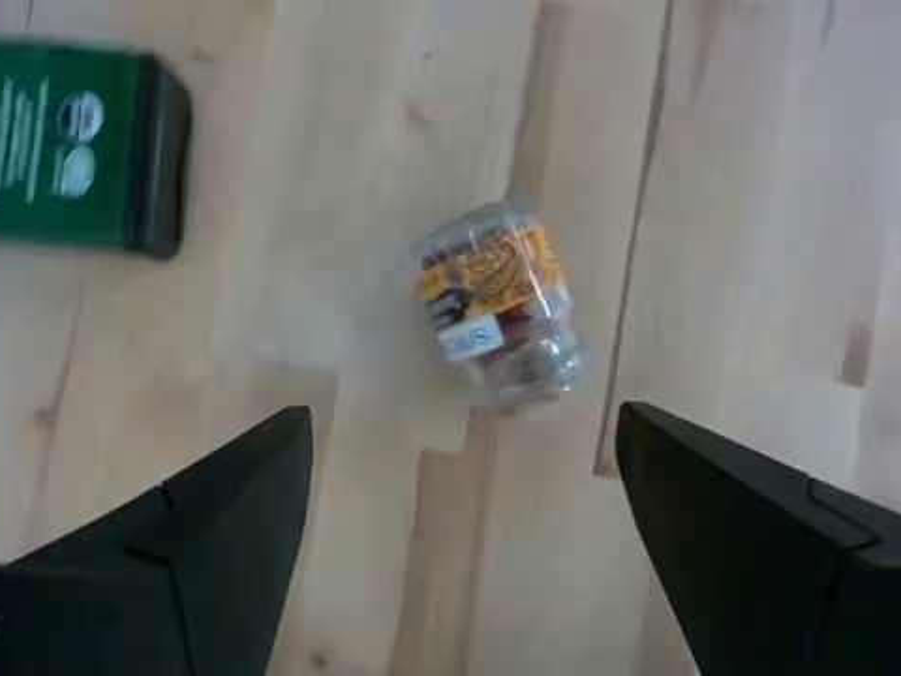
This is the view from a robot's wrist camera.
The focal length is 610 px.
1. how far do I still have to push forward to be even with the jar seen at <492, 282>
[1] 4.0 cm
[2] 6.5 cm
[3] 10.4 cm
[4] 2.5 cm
2
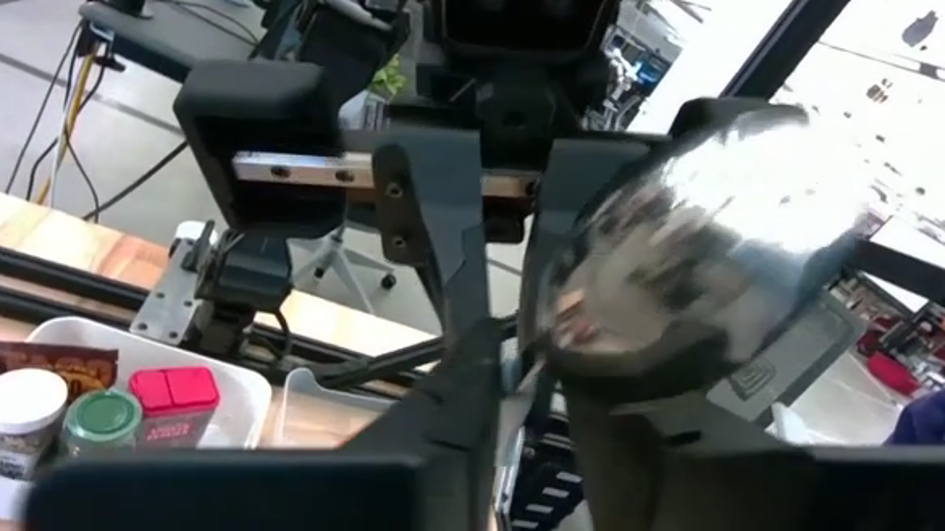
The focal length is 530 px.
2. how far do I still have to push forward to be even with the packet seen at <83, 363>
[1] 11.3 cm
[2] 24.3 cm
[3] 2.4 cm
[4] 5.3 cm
2
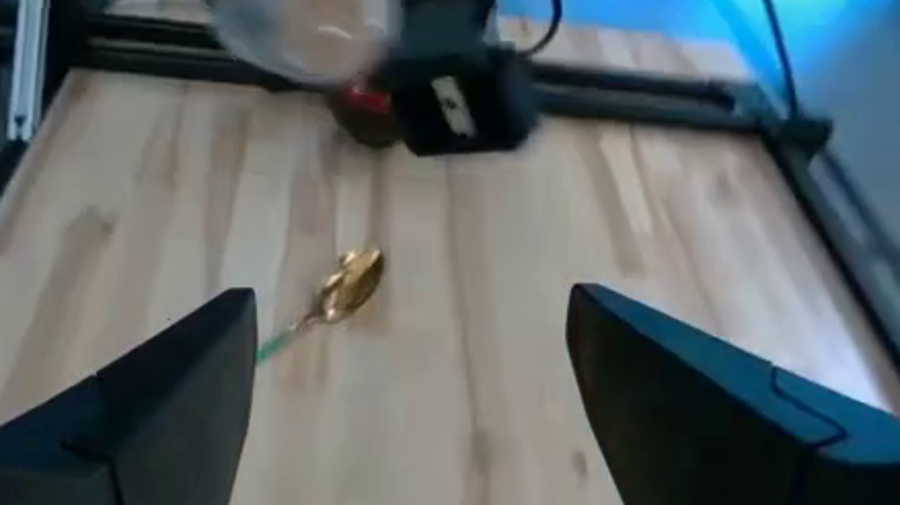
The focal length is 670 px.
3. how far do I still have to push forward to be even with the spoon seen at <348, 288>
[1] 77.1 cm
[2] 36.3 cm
2
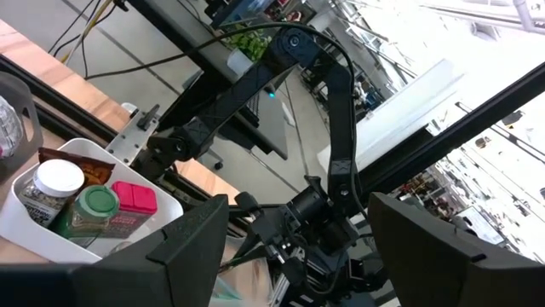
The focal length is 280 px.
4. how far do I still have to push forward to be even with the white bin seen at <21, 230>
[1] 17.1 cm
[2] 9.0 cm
1
